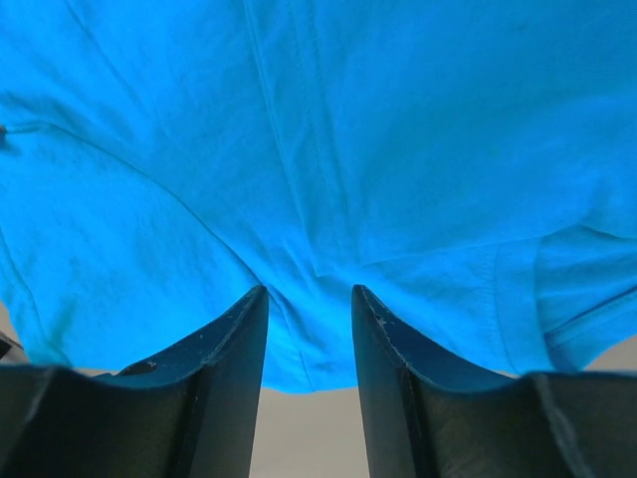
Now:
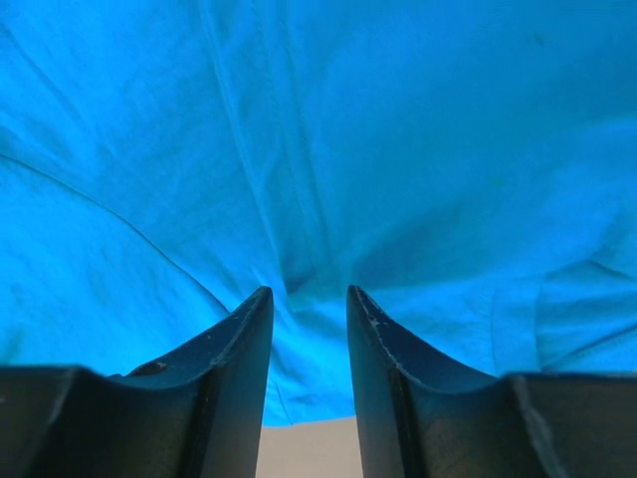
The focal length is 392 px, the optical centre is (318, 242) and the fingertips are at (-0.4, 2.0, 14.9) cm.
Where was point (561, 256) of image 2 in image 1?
[555, 221]
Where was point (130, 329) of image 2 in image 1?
[172, 298]
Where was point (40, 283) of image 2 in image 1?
[95, 255]
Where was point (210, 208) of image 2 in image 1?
[246, 182]
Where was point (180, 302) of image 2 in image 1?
[217, 270]
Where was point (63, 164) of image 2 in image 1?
[125, 144]
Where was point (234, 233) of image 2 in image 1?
[266, 205]
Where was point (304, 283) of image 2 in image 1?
[327, 249]
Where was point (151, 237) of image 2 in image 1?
[195, 209]
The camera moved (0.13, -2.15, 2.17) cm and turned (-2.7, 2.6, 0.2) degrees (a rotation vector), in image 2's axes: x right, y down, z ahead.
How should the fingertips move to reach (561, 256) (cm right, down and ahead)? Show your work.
In image 1: (555, 221)
Lens distortion: small
Corrected for the turn = (555, 221) rotated by (2.7, -2.6, -0.2) degrees = (532, 202)
Shift in y = 202 - 256 = -54 px
Pixels from centre = 202 - 242 = -40 px
Depth = (focal length × move down - pixels from centre × move ahead) / shift = (392 × (-2.15) - (-40) × 2.17) / (-54) = (-842.8 - (-86.8)) / (-54) = -756 / (-54) = 14.0 cm
Right of the camera = (x - centre x) × depth / focal length = (561 - 318) × 14.0 / 392 = 8.7 cm
Down from the camera = (y - centre y) × depth / focal length = (256 - 242) × 14.0 / 392 = 0.5 cm
Offset = (right, down, depth) - fingertips = (8.7, 0.5, 14.0) - (-0.4, 2.0, 14.9) = (9.1, -1.5, -0.9) cm
Between the fingers? no
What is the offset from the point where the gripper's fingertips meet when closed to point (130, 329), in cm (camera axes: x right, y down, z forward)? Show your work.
In image 1: (172, 298)
Lens distortion: small
Corrected for the turn = (172, 298) rotated by (2.7, -2.6, -0.2) degrees = (152, 281)
Shift in y = 281 - 329 = -48 px
Pixels from centre = 281 - 242 = 39 px
Depth = (focal length × move down - pixels from centre × move ahead) / shift = (392 × (-2.15) - 39 × 2.17) / (-48) = (-842.8 - 84.63) / (-48) = -927.43 / (-48) = 19.3 cm
Right of the camera = (x - centre x) × depth / focal length = (130 - 318) × 19.3 / 392 = -9.3 cm
Down from the camera = (y - centre y) × depth / focal length = (329 - 242) × 19.3 / 392 = 4.3 cm
Offset = (right, down, depth) - fingertips = (-9.3, 4.3, 19.3) - (-0.4, 2.0, 14.9) = (-8.9, 2.3, 4.4) cm
Between the fingers? no
